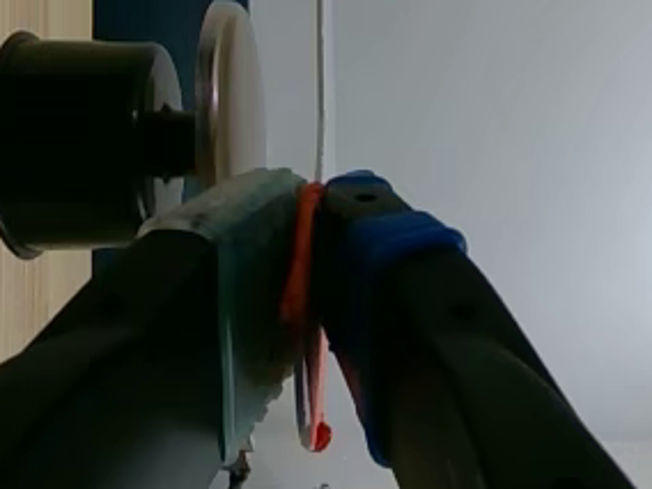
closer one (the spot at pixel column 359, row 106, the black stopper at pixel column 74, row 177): black stopper at pixel column 74, row 177
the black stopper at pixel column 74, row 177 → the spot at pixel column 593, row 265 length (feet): 5.8
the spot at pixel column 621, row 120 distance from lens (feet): 4.7
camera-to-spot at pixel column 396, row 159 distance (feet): 5.2
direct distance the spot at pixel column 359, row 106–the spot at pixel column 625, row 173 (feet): 1.6
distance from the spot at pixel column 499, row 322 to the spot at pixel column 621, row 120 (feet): 4.8
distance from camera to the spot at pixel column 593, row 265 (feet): 6.0
